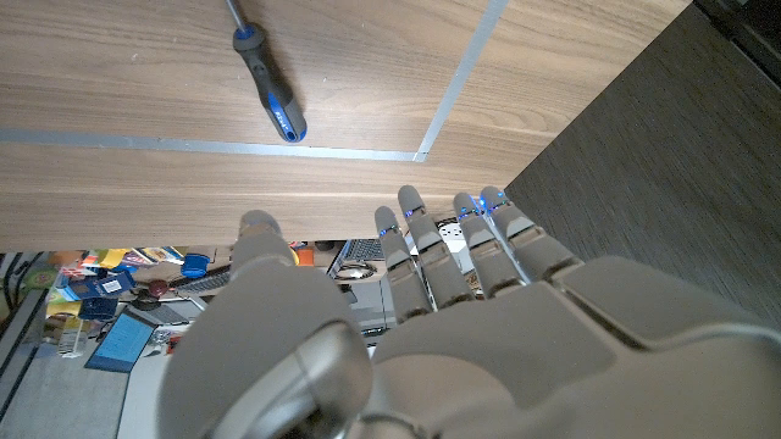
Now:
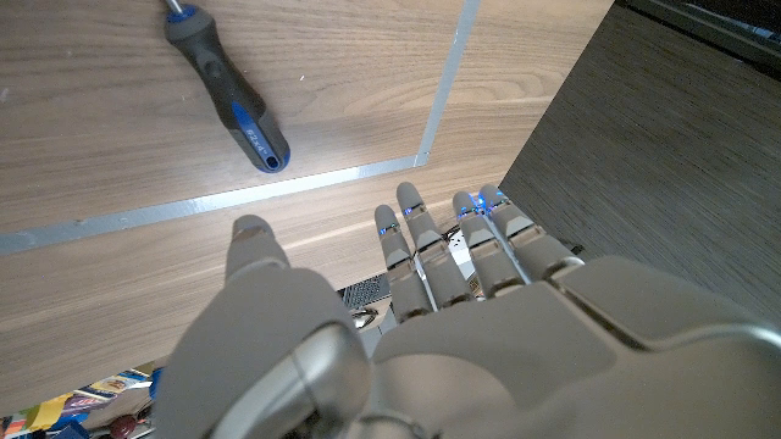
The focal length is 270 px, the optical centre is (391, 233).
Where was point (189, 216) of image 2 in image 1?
[231, 154]
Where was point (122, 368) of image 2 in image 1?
[166, 244]
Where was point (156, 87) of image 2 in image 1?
[223, 67]
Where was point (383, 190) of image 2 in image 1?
[383, 173]
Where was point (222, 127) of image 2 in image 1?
[261, 103]
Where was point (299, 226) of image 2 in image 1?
[310, 181]
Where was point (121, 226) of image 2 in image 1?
[185, 149]
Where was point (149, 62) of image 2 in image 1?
[220, 51]
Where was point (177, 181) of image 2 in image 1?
[226, 128]
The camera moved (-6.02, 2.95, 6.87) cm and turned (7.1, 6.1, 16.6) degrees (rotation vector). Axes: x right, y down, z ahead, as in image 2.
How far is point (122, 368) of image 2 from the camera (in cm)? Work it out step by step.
Same point in image 1: (166, 244)
Lens distortion: small, but non-square pixels can throw off triangulation
Depth by eye ≈ 34.3 cm
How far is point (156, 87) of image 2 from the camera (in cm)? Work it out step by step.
Same point in image 1: (223, 67)
Lens distortion: small, but non-square pixels can throw off triangulation
Depth by eye ≈ 17.2 cm
